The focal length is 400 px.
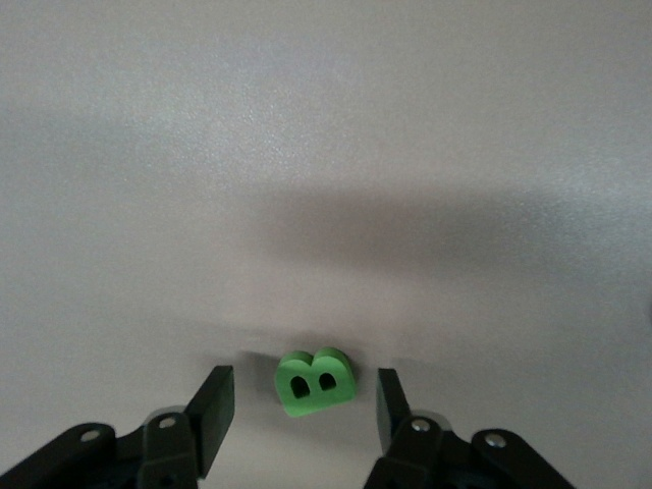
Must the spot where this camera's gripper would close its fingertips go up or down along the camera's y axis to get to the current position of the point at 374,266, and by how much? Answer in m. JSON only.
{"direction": "up", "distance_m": 0.055}

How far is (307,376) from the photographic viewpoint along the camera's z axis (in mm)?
161

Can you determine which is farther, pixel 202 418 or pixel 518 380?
pixel 518 380

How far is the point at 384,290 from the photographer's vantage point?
0.161 m

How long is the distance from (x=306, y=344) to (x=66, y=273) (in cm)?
10.7

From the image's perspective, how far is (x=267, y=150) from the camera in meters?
0.155

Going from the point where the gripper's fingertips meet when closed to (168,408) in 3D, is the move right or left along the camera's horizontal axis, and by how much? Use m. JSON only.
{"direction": "left", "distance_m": 0.061}

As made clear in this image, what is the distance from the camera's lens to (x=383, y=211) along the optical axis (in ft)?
0.511

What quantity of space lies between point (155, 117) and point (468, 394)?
6.72 inches

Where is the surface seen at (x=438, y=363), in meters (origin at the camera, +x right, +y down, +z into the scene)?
(0.046, 0.048, 0.164)

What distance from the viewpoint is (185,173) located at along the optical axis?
0.158 meters

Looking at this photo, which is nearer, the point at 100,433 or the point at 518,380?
the point at 100,433

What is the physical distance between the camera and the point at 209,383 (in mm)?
141

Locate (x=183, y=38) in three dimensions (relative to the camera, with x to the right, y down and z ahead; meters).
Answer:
(-0.056, -0.081, 0.150)

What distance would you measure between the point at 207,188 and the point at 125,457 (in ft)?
0.317

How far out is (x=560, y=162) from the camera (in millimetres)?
149

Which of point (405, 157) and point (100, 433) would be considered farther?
point (405, 157)

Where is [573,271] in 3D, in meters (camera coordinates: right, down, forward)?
(0.096, 0.009, 0.155)

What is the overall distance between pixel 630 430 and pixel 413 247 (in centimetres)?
12.0

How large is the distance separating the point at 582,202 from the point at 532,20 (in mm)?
69

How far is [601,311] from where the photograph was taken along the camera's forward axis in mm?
157

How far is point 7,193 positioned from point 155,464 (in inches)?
5.55

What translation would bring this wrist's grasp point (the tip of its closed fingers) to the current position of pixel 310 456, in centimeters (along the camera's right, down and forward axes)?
(0.2, 3.0, 1.1)

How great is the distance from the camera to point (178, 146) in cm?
15.6

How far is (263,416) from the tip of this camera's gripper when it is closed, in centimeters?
2.4
